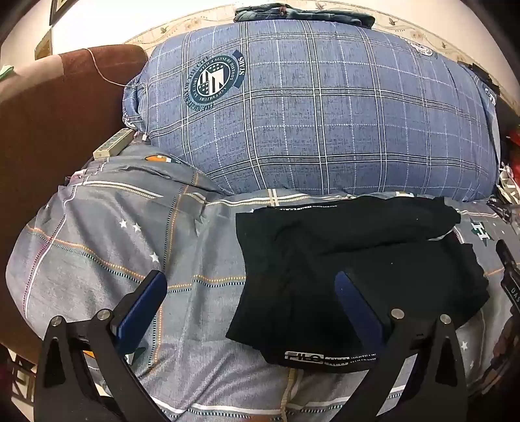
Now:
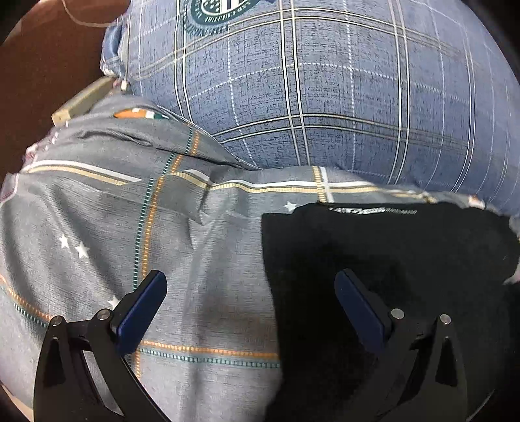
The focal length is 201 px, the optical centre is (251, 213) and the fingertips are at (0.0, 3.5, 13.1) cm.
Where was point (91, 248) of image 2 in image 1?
[142, 227]
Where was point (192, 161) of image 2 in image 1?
[194, 189]
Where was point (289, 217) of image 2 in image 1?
[252, 214]
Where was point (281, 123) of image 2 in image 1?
[246, 164]
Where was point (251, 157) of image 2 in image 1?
[230, 187]
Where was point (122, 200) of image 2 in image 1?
[160, 204]
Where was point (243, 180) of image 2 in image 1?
[225, 199]
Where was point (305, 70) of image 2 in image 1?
[257, 131]
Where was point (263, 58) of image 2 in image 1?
[234, 126]
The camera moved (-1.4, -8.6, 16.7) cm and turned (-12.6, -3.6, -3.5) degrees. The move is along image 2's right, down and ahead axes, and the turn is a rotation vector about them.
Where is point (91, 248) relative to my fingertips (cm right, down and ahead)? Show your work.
Match in image 1: (142, 227)
Lens distortion: too large to triangulate
Depth ≈ 14.0 cm
Right of the camera ≈ -14.8 cm
Down from the camera ≈ 3.3 cm
Offset = (right, down, depth) - fingertips = (-14.8, 3.3, 14.0) - (0.0, 3.5, 13.1) = (-14.8, -0.2, 0.9) cm
Would the fingertips close on that exact spot? no
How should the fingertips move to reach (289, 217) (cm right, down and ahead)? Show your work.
Match in image 1: (252, 214)
Lens distortion: small
Without the rotation = (252, 214) rotated by (12.6, 3.6, 3.5) degrees = (266, 170)
Disparity in y = 170 - 217 = -47 px
Pixels from centre = 170 - 213 = -43 px
Depth = (focal length × move down - pixels from centre × move ahead) / disparity = (201 × (-8.6) - (-43) × 16.7) / (-47) = (-1728.6 - (-718.1)) / (-47) = -1010.5 / (-47) = 21.5 cm
Right of the camera = (x - centre x) × depth / focal length = (289 - 251) × 21.5 / 201 = 4.1 cm
Down from the camera = (y - centre y) × depth / focal length = (217 - 213) × 21.5 / 201 = 0.4 cm
Offset = (right, down, depth) - fingertips = (4.1, 0.4, 21.5) - (0.0, 3.5, 13.1) = (4.1, -3.1, 8.4) cm
Would the fingertips close on that exact spot? no
